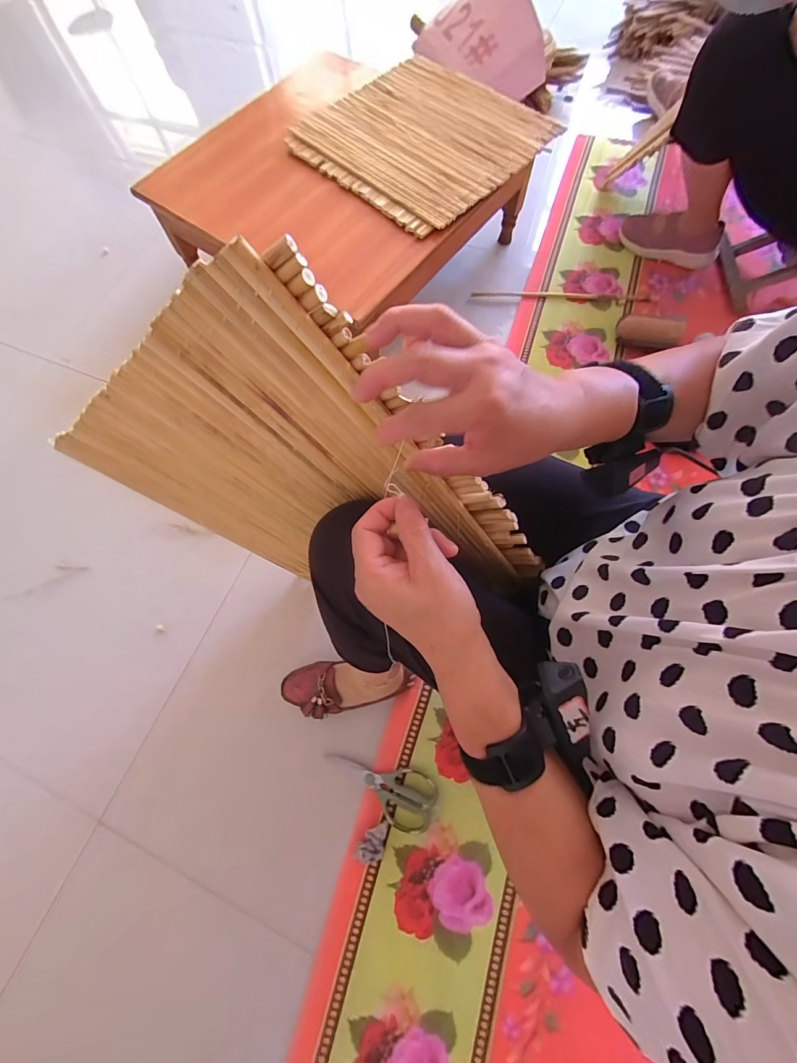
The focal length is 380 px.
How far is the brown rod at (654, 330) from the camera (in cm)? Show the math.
Endpoints: (615, 328), (683, 336)
True size ≈ 16.8 cm
Apparent size = √((683 − 615)² + (336 − 328)²) = 68 px
Distance = focal length × true size / apparent size = 380 × 16.8 / 68 = 93.9 cm
